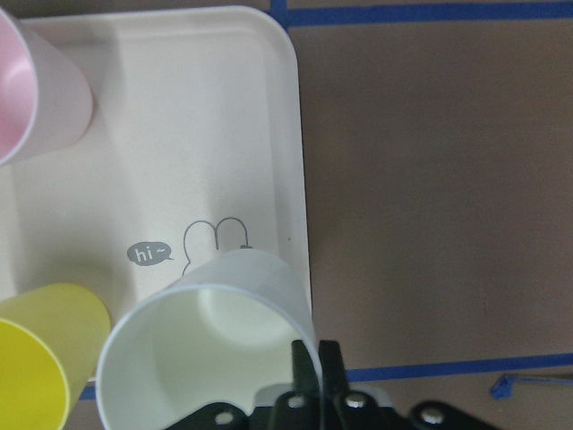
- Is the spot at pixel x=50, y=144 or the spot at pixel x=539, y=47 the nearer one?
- The spot at pixel x=50, y=144.
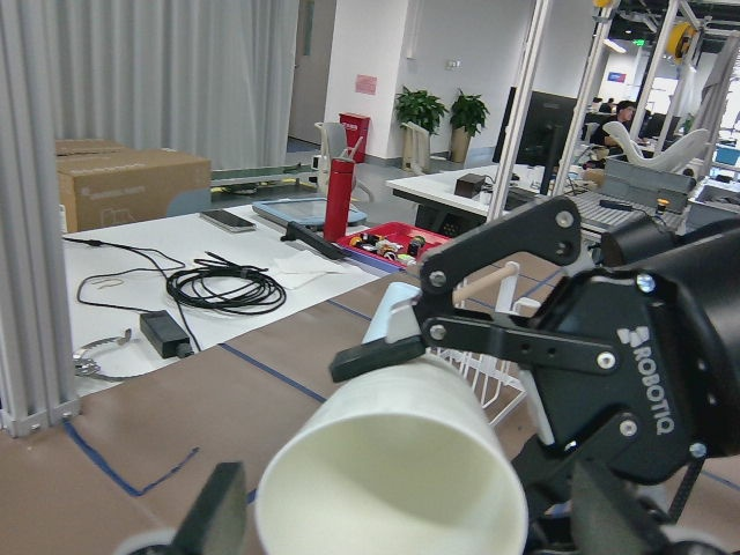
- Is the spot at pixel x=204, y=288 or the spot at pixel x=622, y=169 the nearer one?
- The spot at pixel x=204, y=288.
